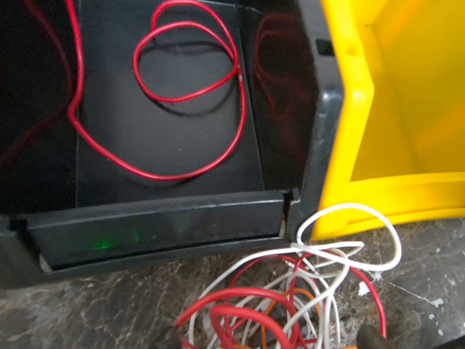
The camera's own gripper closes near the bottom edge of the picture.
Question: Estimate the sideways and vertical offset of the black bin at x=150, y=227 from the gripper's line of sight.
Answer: Slide 2 inches left and 2 inches up.

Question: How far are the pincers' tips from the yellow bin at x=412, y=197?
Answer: Something like 4 inches.

